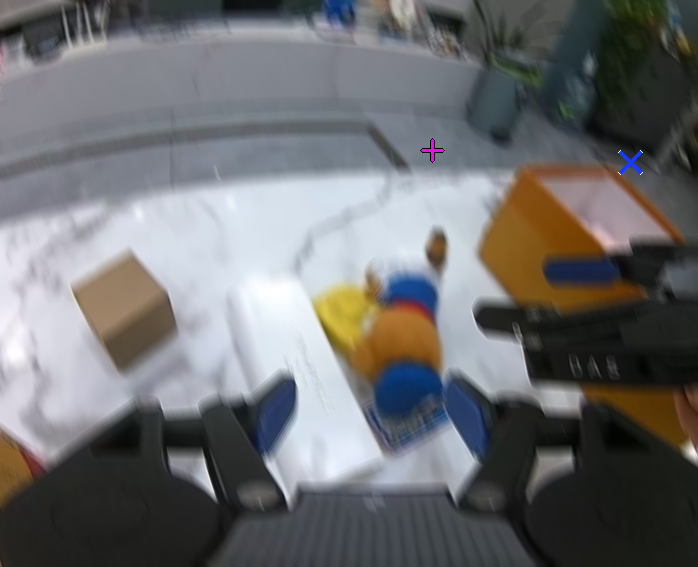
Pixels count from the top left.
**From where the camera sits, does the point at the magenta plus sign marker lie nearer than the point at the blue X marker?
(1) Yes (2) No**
1

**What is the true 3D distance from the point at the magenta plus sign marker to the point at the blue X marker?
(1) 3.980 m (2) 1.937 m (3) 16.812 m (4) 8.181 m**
2

